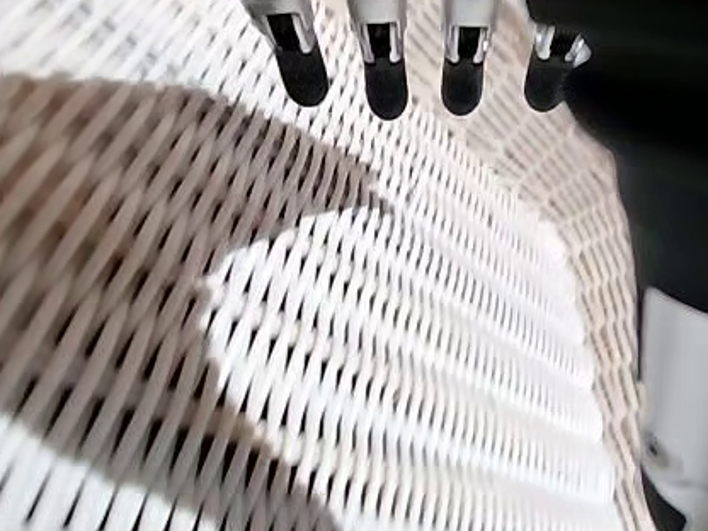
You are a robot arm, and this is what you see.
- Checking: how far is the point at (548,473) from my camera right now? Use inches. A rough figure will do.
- 8 in.
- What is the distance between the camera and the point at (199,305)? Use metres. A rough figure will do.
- 0.14 m.
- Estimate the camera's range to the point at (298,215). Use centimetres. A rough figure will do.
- 17 cm.
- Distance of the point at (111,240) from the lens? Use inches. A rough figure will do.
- 5 in.
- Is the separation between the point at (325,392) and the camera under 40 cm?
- Yes.
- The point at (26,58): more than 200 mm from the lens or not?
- No.
